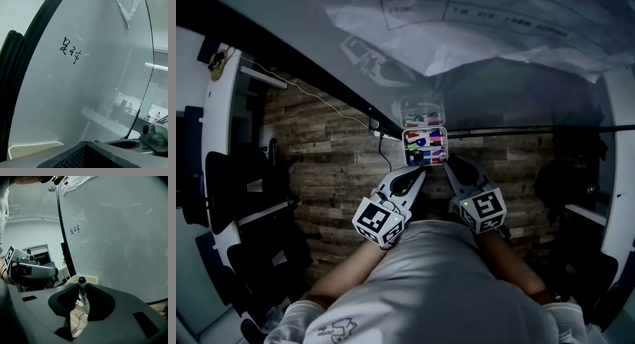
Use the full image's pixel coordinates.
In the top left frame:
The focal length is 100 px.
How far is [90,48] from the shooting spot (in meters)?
0.205

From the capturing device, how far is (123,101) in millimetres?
468

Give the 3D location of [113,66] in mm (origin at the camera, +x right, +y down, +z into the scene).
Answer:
(94, -57, 299)

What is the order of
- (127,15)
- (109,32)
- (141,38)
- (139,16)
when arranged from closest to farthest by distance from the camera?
(109,32), (127,15), (139,16), (141,38)

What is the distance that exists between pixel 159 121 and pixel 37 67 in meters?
0.229

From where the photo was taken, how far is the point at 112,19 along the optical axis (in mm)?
236

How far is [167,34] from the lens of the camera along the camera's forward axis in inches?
59.57

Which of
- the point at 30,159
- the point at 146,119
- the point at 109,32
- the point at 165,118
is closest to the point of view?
the point at 30,159

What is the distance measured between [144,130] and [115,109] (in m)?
0.260

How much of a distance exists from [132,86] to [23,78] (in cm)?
53.7

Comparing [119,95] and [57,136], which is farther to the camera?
[119,95]

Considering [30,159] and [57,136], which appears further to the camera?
[57,136]

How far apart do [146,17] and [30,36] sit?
25.02 inches

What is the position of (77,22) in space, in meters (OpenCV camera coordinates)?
(-0.011, -0.114, 0.166)

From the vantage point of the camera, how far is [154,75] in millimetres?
1572

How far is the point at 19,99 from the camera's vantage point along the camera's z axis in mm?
125

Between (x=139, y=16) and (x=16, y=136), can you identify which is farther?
(x=139, y=16)

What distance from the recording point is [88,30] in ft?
0.621

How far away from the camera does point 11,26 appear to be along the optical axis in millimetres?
332

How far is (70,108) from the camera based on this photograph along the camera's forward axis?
8.09 inches

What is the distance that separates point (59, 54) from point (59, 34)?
0.103 feet

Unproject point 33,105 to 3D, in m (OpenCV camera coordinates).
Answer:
(-0.080, 0.034, 0.144)

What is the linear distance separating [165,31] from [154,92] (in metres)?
1.287
